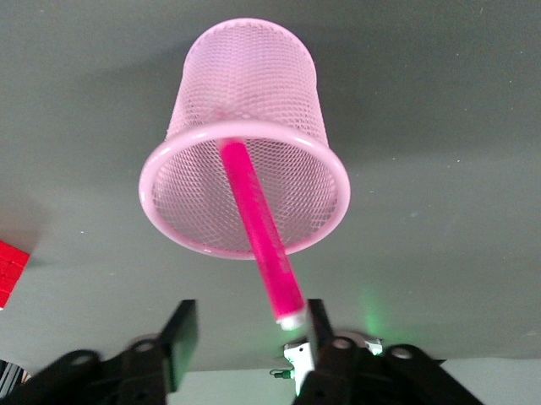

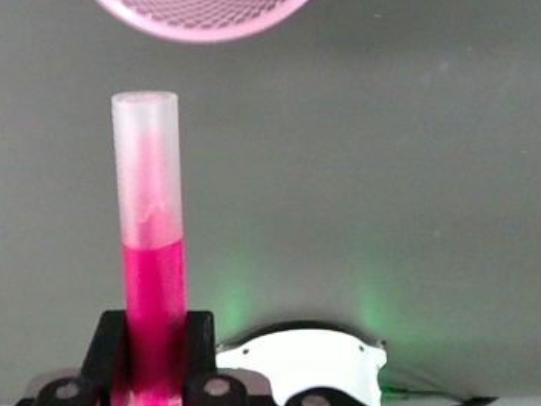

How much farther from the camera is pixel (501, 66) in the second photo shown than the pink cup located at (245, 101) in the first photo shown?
9.4 inches

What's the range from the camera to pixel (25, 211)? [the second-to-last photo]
11.5 inches

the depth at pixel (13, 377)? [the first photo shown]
29.1 inches

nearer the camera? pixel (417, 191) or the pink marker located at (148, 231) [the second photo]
The pink marker located at (148, 231)

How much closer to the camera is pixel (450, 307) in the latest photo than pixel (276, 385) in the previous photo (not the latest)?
7.3 inches

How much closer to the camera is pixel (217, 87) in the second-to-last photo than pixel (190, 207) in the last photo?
12.7 inches

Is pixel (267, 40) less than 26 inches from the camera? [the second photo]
Yes

